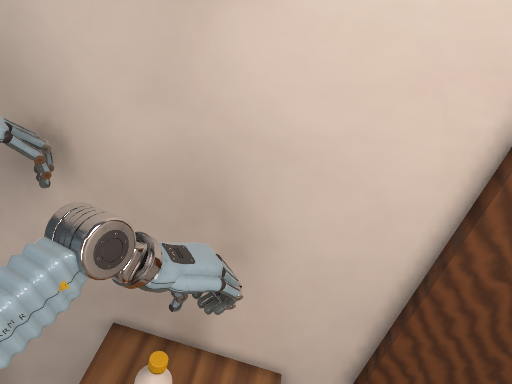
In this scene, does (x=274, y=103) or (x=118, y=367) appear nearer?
(x=274, y=103)

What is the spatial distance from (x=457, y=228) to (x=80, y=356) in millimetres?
909

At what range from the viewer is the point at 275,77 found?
24.66 inches

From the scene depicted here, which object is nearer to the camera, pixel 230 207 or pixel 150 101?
pixel 150 101

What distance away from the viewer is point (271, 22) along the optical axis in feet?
1.930

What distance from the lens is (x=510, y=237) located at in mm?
653

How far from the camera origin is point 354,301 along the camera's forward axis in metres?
0.827

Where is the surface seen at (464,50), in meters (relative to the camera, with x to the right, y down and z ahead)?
(0.278, -0.189, 0.570)

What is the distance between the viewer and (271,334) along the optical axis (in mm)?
910

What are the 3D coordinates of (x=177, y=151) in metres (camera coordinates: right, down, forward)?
(-0.131, -0.068, 0.715)

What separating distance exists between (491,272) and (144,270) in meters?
0.550

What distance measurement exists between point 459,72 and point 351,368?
649 millimetres

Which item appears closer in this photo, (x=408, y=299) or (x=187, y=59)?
(x=187, y=59)

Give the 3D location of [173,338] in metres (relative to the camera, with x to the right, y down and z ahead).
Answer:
(-0.186, 0.331, 0.965)

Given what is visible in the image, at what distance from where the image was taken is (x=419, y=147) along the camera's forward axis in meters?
0.648

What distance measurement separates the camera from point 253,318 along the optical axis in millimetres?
893

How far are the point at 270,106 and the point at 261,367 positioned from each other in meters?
0.619

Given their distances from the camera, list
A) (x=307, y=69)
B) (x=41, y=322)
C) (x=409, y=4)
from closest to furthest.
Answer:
(x=41, y=322) → (x=409, y=4) → (x=307, y=69)

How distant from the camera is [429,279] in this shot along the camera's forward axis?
0.743 meters

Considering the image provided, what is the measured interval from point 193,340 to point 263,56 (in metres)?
0.648

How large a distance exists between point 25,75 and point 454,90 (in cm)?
65.4

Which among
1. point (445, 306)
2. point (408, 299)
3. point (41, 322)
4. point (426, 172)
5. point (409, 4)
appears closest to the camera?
point (41, 322)

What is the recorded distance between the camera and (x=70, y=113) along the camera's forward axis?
70.8 centimetres
